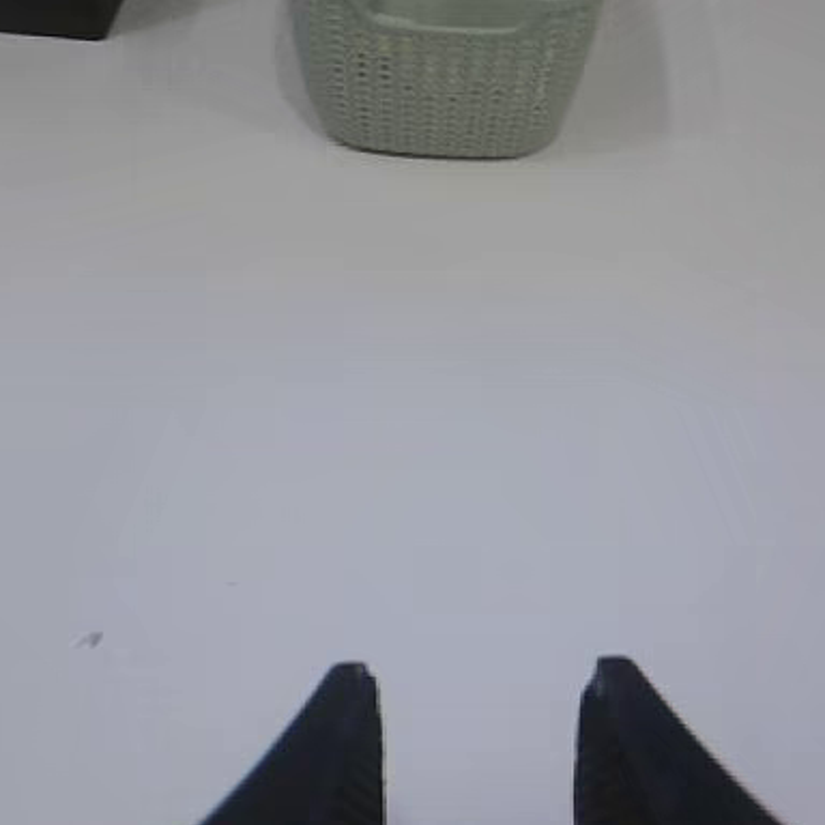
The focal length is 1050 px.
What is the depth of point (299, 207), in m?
0.496
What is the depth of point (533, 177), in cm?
52.4
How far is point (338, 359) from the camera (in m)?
0.440
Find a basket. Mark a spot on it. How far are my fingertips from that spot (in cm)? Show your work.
Where the fingertips would meet: pixel (475, 690), depth ≈ 12.1 cm
Basket: pixel (426, 76), depth ≈ 47.8 cm
Forward = object depth - fingertip depth = 47.8 - 12.1 = 35.7 cm
Right of the fingertips ≈ -2.6 cm
Down from the fingertips ≈ -20.3 cm
Distance = √(forward² + right² + down²) = √(35.7² + (-2.6)² + (-20.3)²) = 41.2 cm
